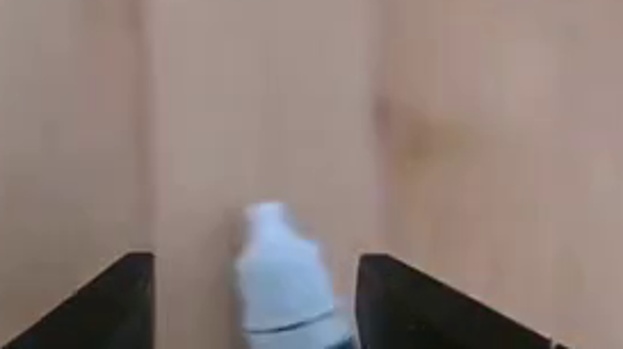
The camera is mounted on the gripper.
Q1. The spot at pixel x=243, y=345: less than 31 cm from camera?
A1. yes

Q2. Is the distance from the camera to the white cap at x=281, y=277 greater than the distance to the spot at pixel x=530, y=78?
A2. no

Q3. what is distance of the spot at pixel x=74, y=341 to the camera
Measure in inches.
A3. About 2.9 in.

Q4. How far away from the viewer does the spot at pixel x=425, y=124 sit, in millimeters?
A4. 161 mm or so.

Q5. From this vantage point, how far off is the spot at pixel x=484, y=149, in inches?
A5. Close to 6.6 in.

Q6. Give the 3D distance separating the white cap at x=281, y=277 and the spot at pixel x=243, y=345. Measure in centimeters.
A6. ~2.1 cm

